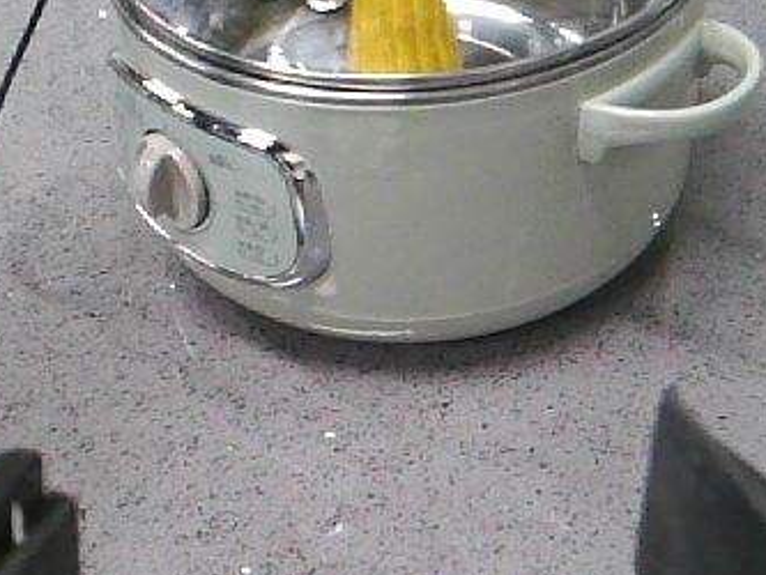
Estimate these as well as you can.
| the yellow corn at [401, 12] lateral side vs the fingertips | Right. |
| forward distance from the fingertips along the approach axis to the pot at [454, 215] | 27.1 centimeters. |
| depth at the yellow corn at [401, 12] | 49.0 centimeters. |
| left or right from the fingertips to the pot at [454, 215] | Right. |
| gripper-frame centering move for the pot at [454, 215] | 3.9 centimeters right, 6.8 centimeters down. |
